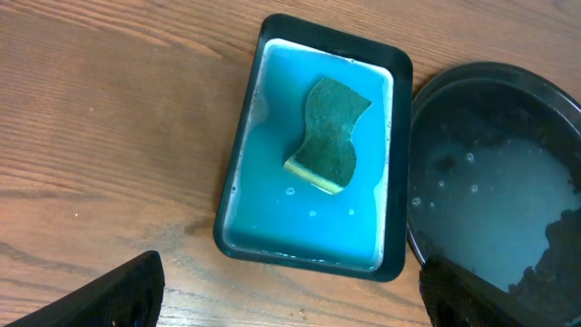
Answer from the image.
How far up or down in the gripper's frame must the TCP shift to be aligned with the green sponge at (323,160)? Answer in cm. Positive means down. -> 5.9
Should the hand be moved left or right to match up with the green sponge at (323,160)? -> right
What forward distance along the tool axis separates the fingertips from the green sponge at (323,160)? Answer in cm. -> 20.6
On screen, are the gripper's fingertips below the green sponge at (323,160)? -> yes
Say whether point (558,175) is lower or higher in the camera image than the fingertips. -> higher
